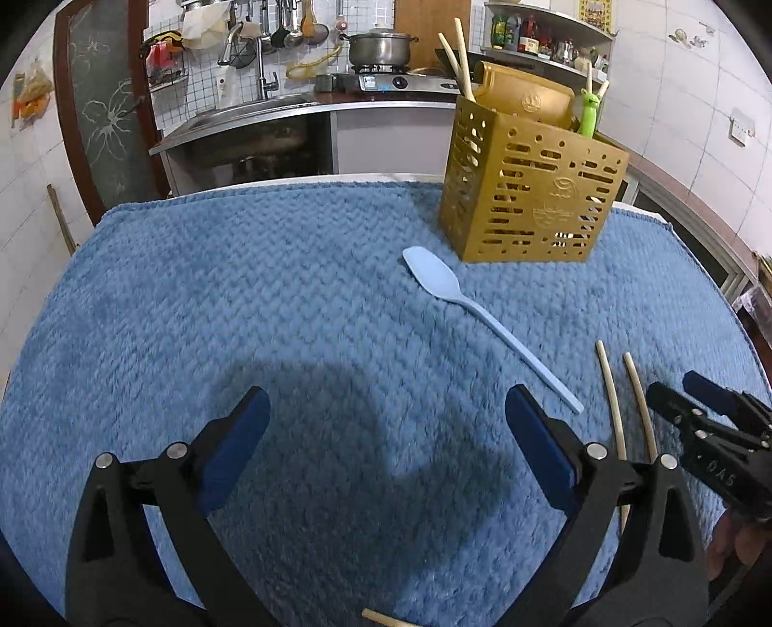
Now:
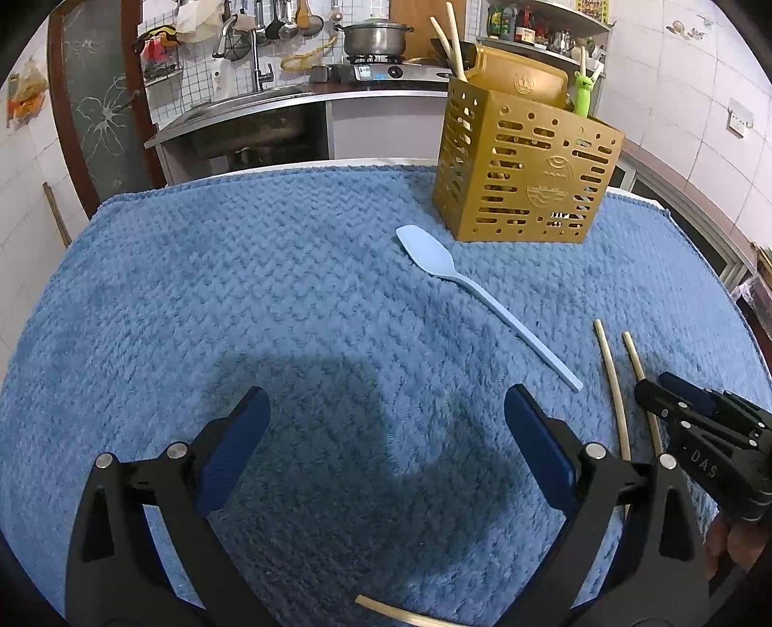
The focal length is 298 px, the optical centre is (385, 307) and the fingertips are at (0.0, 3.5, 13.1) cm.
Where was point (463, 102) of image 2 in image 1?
[471, 123]
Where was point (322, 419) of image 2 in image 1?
[330, 442]
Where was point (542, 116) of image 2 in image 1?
[549, 138]
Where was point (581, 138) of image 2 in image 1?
[587, 159]
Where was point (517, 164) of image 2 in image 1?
[523, 186]
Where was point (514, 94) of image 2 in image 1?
[522, 114]
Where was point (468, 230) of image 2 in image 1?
[473, 251]
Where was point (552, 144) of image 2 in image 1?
[558, 166]
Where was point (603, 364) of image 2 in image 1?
[603, 385]
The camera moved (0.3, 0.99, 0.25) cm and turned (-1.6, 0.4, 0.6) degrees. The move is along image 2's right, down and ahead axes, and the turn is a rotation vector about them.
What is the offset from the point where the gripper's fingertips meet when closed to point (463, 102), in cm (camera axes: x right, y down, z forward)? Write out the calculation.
Same point in image 1: (471, 123)
Lens distortion: too large to triangulate
Depth ~ 18.0 cm
Right of the camera ~ 5.9 cm
Down from the camera ~ -15.4 cm
Offset = (right, down, depth) - fingertips = (5.9, -15.4, 18.0) - (0.0, 3.5, 13.1) = (5.9, -18.9, 4.9) cm
Between the fingers? no
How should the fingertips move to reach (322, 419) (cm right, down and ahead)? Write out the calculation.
Same point in image 1: (330, 442)
Lens distortion: too large to triangulate
Depth ~ 14.2 cm
Right of the camera ~ -3.2 cm
Down from the camera ~ 5.7 cm
Offset = (right, down, depth) - fingertips = (-3.2, 5.7, 14.2) - (0.0, 3.5, 13.1) = (-3.2, 2.2, 1.1) cm
Between the fingers? no
